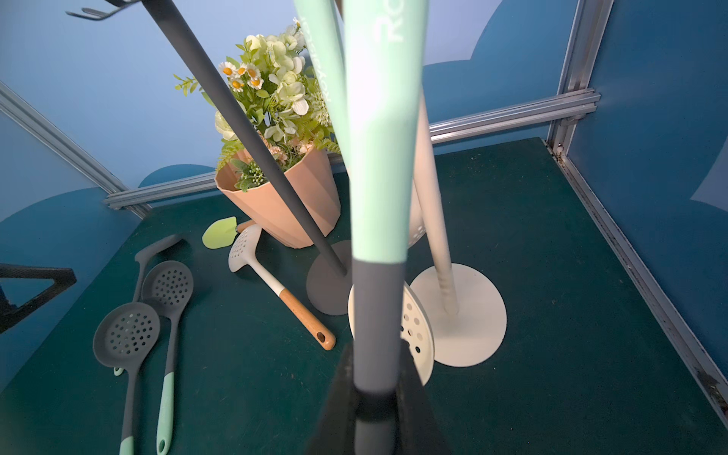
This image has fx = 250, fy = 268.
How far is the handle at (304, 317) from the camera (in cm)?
41.3
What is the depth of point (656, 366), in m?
0.277
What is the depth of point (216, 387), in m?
0.400
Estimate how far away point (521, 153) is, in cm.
52.7
